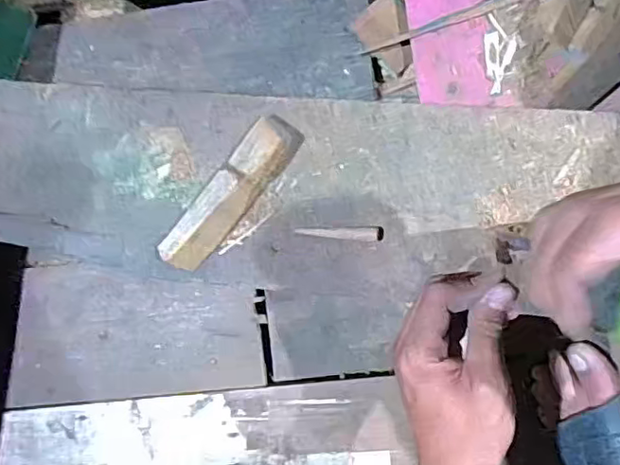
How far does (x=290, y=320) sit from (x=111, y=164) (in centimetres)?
19.8

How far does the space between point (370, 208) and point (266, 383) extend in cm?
20.2

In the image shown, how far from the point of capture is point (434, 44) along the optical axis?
495 millimetres

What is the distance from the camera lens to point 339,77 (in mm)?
523

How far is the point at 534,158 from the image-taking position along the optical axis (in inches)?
15.63

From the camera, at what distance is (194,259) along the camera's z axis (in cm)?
43.7

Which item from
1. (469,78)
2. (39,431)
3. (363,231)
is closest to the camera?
(363,231)

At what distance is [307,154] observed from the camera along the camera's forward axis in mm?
426

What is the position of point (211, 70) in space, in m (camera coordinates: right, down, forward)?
(-0.088, -0.145, 0.531)

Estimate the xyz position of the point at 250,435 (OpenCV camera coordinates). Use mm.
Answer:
(-52, 178, 518)

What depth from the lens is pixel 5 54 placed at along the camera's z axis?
520mm

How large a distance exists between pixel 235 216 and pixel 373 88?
0.192 meters

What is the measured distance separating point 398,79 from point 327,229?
180mm

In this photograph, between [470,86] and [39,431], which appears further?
[39,431]

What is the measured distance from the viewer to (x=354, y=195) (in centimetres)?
42.1

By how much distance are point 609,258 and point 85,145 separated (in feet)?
1.316

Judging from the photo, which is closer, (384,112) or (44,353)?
(384,112)

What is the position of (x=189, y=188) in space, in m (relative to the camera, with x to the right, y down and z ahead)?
(-0.090, -0.033, 0.445)

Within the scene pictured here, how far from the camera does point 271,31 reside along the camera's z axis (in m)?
0.529

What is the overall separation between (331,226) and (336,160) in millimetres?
48

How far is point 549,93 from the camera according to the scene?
47.2 cm

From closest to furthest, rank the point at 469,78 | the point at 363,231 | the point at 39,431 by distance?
1. the point at 363,231
2. the point at 469,78
3. the point at 39,431

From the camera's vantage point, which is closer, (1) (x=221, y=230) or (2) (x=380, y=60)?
(1) (x=221, y=230)
